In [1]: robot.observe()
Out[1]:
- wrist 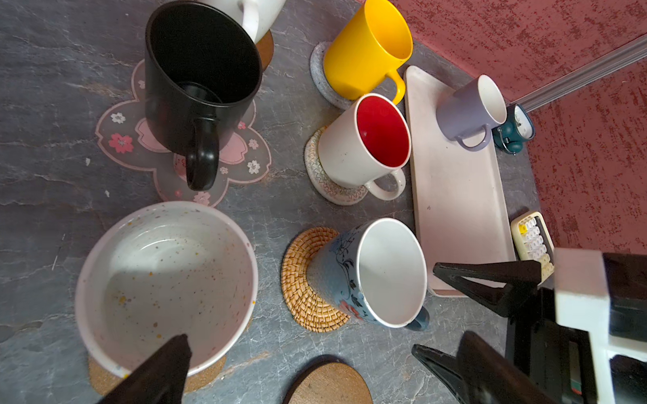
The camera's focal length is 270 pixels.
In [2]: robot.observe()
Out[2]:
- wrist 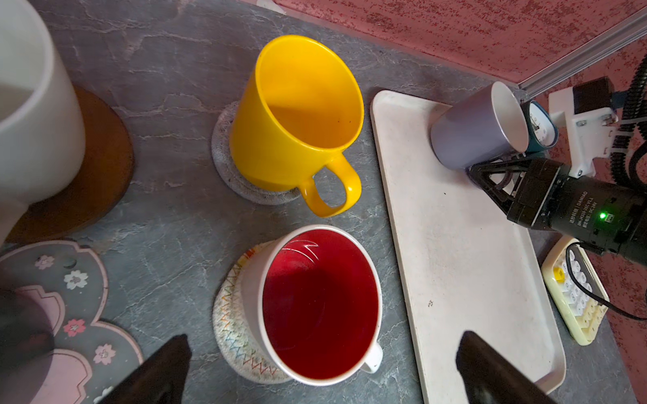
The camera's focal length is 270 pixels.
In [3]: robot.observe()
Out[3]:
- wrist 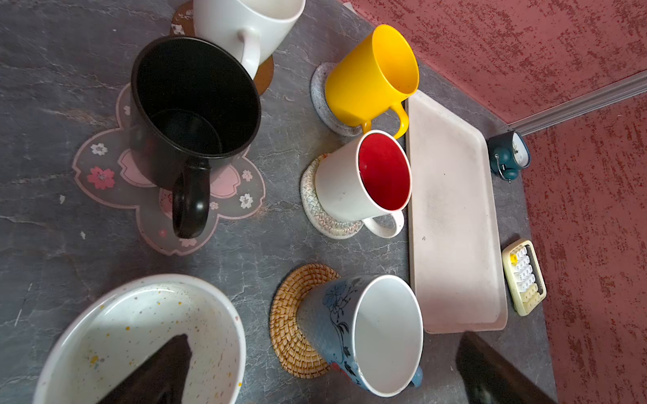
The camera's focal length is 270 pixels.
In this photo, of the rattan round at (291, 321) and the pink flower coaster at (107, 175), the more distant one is the rattan round.
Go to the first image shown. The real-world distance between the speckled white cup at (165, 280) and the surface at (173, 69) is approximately eighteen centimetres.
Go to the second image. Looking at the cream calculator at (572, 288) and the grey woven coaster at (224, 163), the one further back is the cream calculator.
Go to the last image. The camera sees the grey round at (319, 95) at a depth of thirty-seven centimetres.
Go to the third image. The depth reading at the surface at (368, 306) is twenty-eight centimetres.
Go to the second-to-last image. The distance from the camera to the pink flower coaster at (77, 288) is eighteen centimetres.
